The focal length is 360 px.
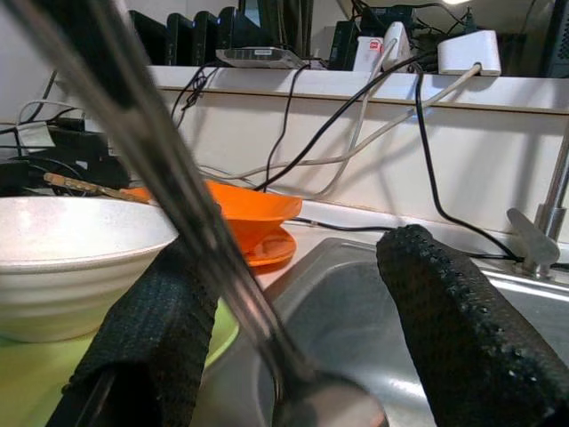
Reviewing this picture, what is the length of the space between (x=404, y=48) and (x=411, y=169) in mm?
177

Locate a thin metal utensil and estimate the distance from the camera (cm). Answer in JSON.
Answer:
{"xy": [170, 169], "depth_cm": 6.6}

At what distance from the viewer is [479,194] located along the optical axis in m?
0.504

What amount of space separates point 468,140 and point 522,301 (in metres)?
0.221

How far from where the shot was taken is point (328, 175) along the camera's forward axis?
58.1 cm

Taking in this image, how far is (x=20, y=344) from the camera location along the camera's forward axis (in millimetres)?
210

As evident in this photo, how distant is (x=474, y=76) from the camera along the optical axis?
45.3cm

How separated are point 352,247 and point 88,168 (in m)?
0.474

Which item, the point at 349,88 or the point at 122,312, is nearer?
the point at 122,312

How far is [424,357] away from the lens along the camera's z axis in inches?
2.96

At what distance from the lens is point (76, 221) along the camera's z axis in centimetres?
29.1

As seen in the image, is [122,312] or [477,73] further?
[477,73]

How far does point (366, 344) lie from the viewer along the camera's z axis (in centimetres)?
45.7

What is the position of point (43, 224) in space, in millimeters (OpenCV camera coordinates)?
(-188, 12, 279)

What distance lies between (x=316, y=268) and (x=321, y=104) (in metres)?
0.279

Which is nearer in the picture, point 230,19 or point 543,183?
point 543,183

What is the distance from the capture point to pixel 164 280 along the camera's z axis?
2.76 inches

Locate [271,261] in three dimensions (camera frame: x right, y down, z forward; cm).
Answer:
(-1.2, 5.5, 37.6)
